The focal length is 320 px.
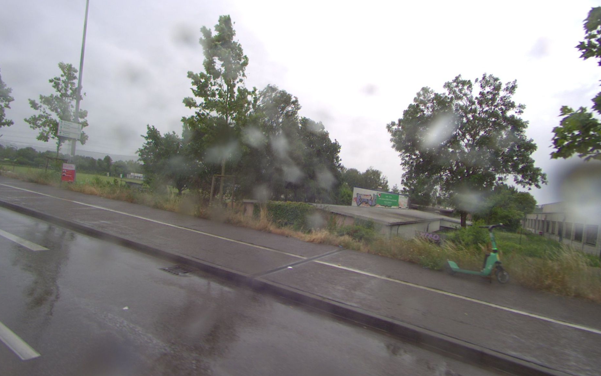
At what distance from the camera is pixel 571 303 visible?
19.0 ft

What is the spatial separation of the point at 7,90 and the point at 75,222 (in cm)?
2729

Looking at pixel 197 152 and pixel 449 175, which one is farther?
pixel 197 152

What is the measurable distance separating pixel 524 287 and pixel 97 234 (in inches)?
370

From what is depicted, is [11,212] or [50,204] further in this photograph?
[50,204]

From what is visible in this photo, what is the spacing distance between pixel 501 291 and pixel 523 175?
30.0 metres

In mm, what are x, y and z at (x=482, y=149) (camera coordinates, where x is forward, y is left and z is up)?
(28351, -15979, 3252)

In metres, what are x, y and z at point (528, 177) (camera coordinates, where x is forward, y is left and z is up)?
(30.74, -21.78, 0.97)

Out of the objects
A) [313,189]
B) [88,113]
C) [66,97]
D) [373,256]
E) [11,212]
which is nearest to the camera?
[373,256]

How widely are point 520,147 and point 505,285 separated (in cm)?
2593

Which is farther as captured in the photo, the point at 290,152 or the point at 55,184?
the point at 290,152

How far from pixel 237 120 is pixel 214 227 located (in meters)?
4.51

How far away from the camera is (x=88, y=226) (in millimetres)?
7780

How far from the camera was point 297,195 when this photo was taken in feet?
169

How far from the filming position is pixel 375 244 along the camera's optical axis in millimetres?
8732

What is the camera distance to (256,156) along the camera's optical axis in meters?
45.2

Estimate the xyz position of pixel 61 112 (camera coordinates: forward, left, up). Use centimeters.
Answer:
(1995, 1481, 450)

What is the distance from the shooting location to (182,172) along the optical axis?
49.9 m

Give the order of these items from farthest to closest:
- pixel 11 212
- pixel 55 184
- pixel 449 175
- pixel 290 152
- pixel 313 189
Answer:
pixel 313 189 → pixel 290 152 → pixel 449 175 → pixel 55 184 → pixel 11 212

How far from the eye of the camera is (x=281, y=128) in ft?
133

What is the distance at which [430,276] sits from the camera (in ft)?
22.3

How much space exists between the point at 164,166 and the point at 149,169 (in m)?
4.70

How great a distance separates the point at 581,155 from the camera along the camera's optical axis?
7579 millimetres
